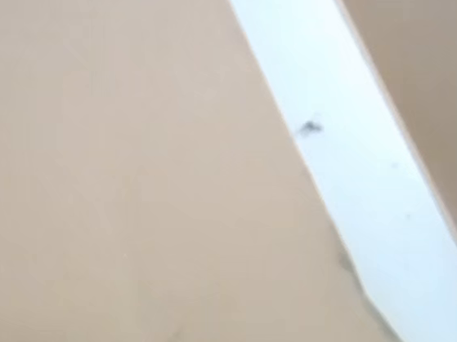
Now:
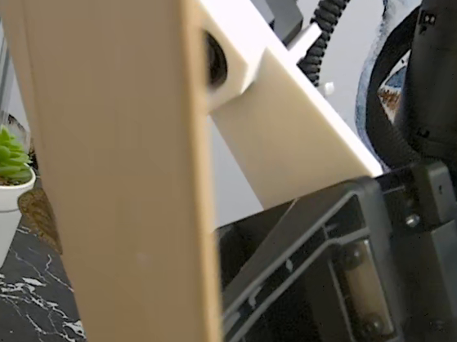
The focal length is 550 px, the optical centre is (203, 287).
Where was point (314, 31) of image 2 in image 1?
moved
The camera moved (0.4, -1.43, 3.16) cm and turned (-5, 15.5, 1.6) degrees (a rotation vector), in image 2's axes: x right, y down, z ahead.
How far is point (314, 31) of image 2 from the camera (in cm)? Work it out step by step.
In image 1: it moved, so can't triangulate
Depth by eye ~ 18.3 cm
